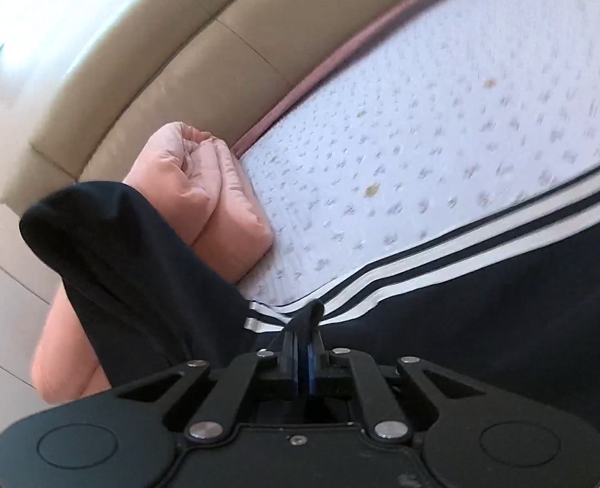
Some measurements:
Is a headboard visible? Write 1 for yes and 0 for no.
1
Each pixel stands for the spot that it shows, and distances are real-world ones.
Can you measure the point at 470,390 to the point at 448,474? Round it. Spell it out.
Three centimetres
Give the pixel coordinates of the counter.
Counter not visible
